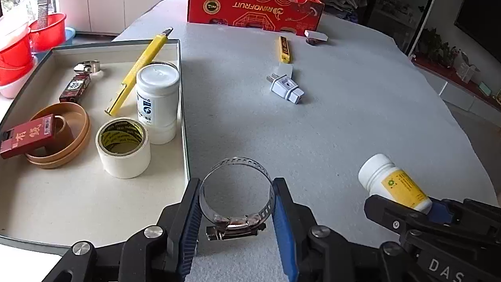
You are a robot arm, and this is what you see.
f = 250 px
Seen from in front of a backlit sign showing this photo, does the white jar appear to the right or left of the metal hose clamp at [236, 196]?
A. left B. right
A.
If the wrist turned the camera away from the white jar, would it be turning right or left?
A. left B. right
B.
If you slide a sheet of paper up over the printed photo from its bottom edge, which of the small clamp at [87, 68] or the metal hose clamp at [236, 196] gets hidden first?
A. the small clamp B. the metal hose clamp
B.
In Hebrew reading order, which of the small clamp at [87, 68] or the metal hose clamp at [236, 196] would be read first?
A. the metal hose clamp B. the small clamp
A.
